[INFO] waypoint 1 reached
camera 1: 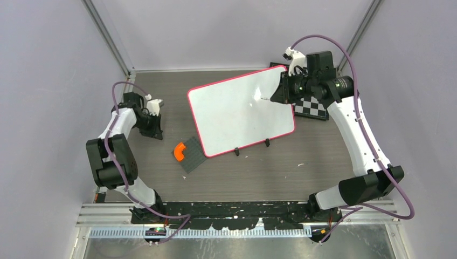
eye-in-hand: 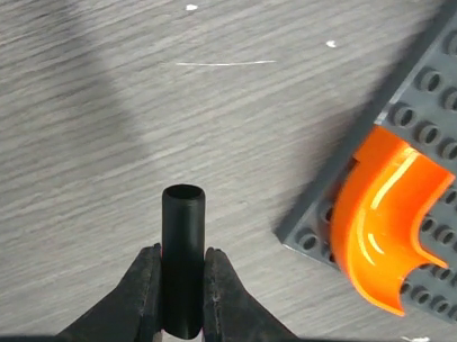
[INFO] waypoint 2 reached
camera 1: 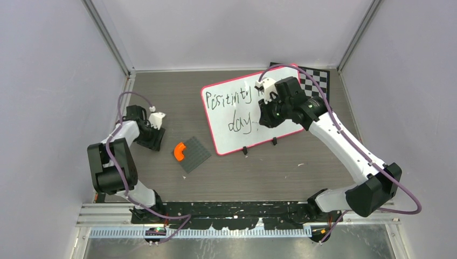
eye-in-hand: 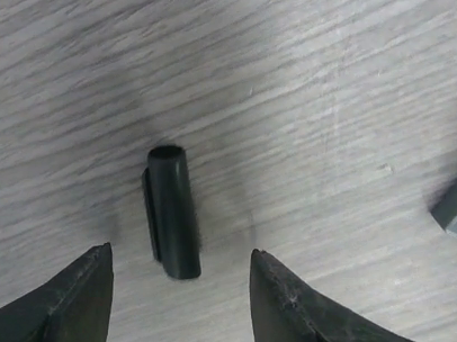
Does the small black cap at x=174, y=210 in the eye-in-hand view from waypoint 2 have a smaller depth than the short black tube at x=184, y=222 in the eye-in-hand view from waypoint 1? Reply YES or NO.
NO
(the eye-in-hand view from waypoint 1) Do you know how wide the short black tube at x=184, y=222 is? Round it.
0.01 m
